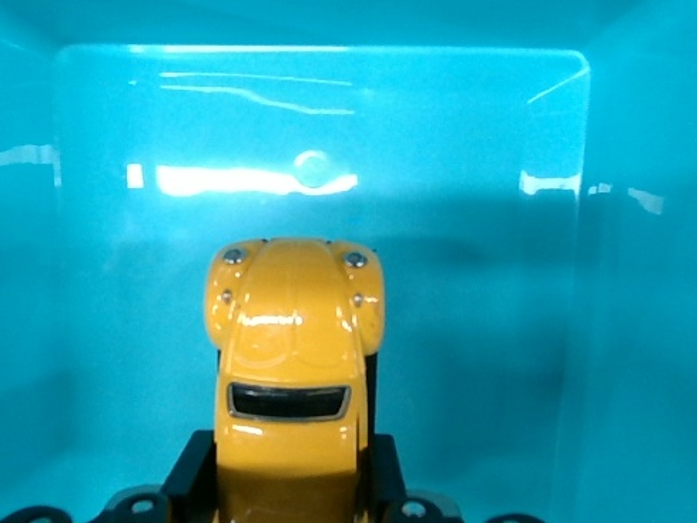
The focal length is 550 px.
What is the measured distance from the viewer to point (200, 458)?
13.9 centimetres

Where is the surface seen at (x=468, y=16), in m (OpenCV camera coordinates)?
(0.042, -0.086, 0.196)

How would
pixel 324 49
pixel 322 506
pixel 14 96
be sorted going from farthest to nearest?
pixel 324 49 > pixel 14 96 > pixel 322 506

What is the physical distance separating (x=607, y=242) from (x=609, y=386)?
0.06 m

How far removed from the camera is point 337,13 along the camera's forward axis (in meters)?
0.20

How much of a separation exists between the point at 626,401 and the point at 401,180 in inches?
4.71

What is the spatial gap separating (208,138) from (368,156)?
0.223ft

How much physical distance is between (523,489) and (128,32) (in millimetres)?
256

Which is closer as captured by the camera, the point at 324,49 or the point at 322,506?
the point at 322,506

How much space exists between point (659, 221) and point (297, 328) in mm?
128

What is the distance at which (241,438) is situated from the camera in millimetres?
130

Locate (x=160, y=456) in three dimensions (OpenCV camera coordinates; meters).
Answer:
(-0.087, 0.090, 0.249)

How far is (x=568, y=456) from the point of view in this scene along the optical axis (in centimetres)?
23.8

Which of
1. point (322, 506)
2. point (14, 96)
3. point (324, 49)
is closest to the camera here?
point (322, 506)

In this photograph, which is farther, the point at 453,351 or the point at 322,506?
the point at 453,351

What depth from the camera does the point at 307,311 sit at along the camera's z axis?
5.35 inches

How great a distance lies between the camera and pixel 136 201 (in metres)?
0.24

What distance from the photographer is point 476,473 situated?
0.809 feet

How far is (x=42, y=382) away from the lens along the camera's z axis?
0.22 meters

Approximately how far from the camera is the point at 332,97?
0.757 ft

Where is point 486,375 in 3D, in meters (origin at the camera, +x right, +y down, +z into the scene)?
(0.060, 0.050, 0.241)
